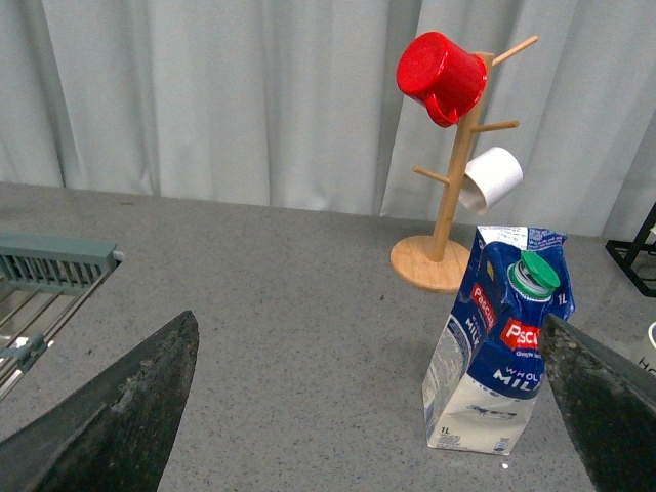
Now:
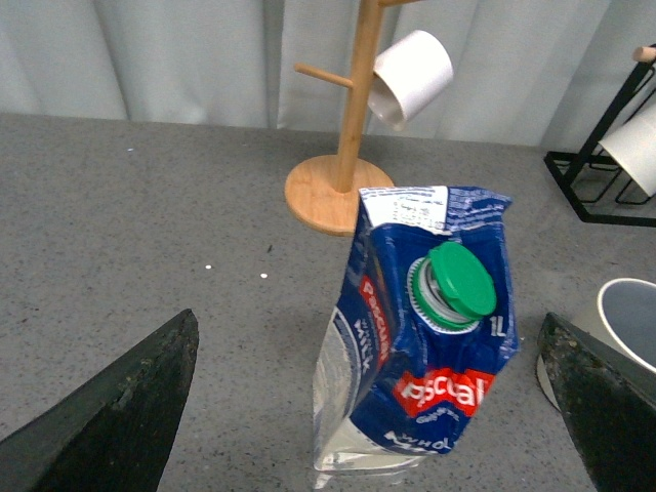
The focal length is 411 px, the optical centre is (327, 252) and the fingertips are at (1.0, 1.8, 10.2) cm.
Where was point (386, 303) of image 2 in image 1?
[495, 287]
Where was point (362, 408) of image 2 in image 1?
[477, 358]
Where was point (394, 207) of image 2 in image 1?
[497, 234]
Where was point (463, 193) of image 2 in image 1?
[537, 231]
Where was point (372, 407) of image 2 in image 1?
[486, 353]
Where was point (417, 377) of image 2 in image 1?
[516, 321]
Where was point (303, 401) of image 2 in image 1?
[416, 400]
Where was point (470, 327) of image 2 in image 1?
[546, 297]
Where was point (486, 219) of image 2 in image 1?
[552, 244]
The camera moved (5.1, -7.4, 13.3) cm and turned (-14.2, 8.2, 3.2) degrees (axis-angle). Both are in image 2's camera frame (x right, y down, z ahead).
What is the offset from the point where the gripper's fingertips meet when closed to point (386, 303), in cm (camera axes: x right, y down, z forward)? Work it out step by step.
Same point in image 1: (495, 287)
Lens distortion: small
With the camera's turn undone = (495, 287) rotated by (14.2, -8.2, -3.2) degrees = (430, 178)
Parallax in y = 178 - 303 = -125 px
Pixels from centre = 178 - 252 = -74 px
Depth = (focal length * move down - pixels from centre * move ahead) / parallax = (411 * (-7.4) - (-74) * 13.3) / (-125) = (-3041.4 - (-984.2)) / (-125) = -2057.2 / (-125) = 16.5 cm
Right of the camera = (x - centre x) * depth / focal length = (386 - 327) * 16.5 / 411 = 2.4 cm
Down from the camera = (y - centre y) * depth / focal length = (303 - 252) * 16.5 / 411 = 2.0 cm
Offset = (right, down, depth) - fingertips = (2.4, 2.0, 16.5) - (1.0, 1.8, 10.2) = (1.4, 0.2, 6.3) cm
Between the fingers? no
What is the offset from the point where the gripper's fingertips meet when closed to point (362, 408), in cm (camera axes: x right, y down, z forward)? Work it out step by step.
Same point in image 1: (477, 358)
Lens distortion: small
With the camera's turn undone = (477, 358) rotated by (14.2, -8.2, -3.2) degrees = (412, 245)
Parallax in y = 245 - 408 = -163 px
Pixels from centre = 245 - 252 = -7 px
Depth = (focal length * move down - pixels from centre * move ahead) / parallax = (411 * (-7.4) - (-7) * 13.3) / (-163) = (-3041.4 - (-93.1)) / (-163) = -2948.3 / (-163) = 18.1 cm
Right of the camera = (x - centre x) * depth / focal length = (362 - 327) * 18.1 / 411 = 1.5 cm
Down from the camera = (y - centre y) * depth / focal length = (408 - 252) * 18.1 / 411 = 6.9 cm
Offset = (right, down, depth) - fingertips = (1.5, 6.9, 18.1) - (1.0, 1.8, 10.2) = (0.5, 5.1, 7.9) cm
Between the fingers? no
